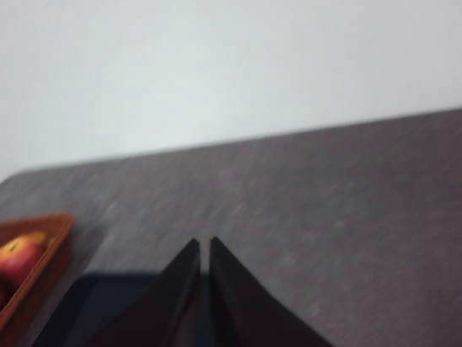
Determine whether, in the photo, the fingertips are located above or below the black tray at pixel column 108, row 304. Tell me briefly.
The fingertips appear above the black tray at pixel column 108, row 304 in the photo.

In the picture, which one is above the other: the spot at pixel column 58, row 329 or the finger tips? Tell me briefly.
The finger tips appear above the spot at pixel column 58, row 329 in the picture.

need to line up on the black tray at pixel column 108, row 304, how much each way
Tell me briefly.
Correction is 12.5 cm to the left and 29.0 cm down.

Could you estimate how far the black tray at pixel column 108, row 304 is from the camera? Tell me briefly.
50.5 cm, roughly.

